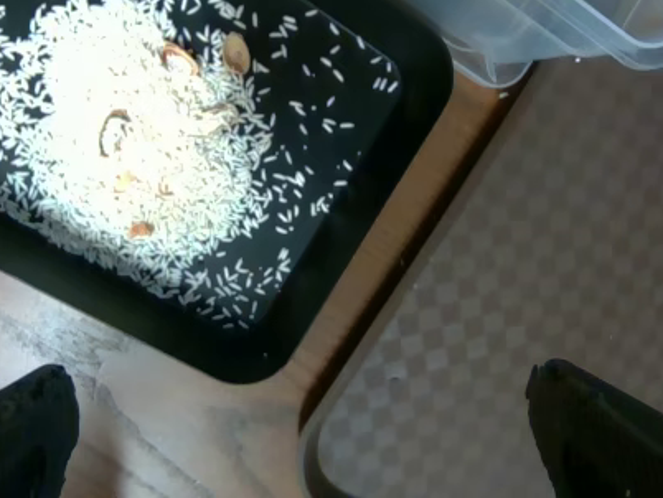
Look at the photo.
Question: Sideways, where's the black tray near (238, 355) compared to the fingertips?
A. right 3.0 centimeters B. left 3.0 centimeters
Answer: B. left 3.0 centimeters

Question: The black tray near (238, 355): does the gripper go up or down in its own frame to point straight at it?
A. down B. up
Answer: A. down

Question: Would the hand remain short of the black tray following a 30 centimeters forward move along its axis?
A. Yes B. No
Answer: B. No

